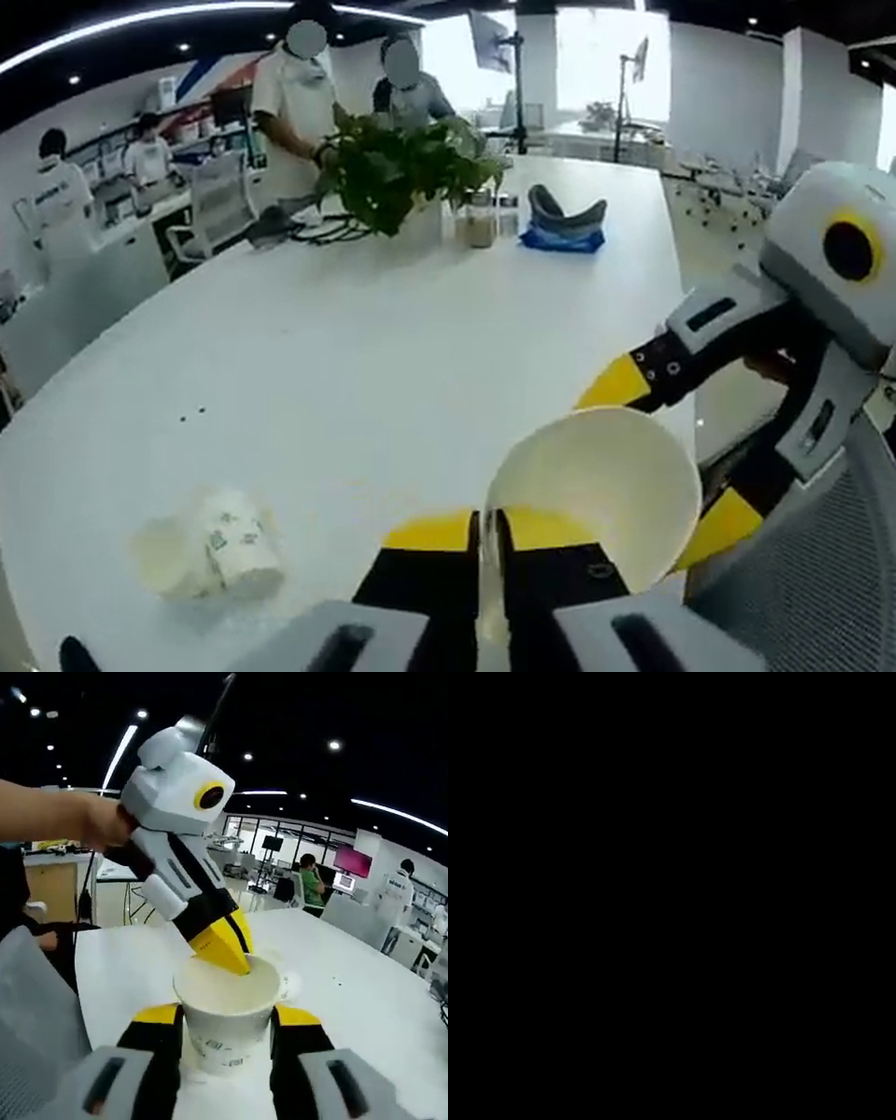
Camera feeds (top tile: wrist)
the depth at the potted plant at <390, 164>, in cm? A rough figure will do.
About 67 centimeters.

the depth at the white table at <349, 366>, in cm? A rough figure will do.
About 52 centimeters.

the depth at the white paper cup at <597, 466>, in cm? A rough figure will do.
About 12 centimeters.

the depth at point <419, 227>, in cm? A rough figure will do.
About 82 centimeters.

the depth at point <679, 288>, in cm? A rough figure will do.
About 61 centimeters.

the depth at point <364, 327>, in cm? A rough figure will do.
About 60 centimeters.

